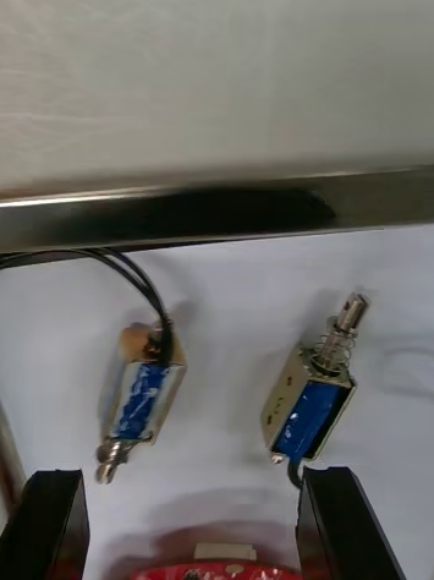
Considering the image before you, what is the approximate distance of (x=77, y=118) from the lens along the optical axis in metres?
0.108

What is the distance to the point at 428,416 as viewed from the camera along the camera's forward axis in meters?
0.158

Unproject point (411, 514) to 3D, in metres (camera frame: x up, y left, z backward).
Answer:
(-0.080, -0.070, -0.180)

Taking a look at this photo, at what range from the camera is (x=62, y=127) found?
10.9 centimetres

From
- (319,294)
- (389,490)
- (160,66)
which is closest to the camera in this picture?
(160,66)

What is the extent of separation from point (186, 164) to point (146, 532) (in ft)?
0.429

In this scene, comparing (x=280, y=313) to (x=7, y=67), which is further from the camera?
(x=280, y=313)

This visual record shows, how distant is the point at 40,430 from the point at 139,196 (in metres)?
0.092

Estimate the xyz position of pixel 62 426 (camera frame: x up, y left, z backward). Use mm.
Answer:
(-41, 47, -147)

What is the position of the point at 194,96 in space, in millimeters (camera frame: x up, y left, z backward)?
(45, 5, -108)

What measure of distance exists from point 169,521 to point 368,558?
10.2 centimetres

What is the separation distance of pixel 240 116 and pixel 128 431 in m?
0.086

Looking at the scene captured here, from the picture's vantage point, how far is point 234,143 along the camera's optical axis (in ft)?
0.374

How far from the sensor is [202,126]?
112 mm

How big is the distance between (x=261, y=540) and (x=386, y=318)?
3.85 inches

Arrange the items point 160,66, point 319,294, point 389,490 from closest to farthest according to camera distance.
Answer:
point 160,66 < point 319,294 < point 389,490

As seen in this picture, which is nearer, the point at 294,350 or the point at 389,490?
the point at 294,350

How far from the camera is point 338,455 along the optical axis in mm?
163

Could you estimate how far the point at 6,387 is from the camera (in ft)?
0.454

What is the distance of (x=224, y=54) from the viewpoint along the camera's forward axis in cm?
10.5

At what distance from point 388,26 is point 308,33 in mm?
18

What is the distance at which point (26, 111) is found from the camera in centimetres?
10.7

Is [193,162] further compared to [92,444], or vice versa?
[92,444]
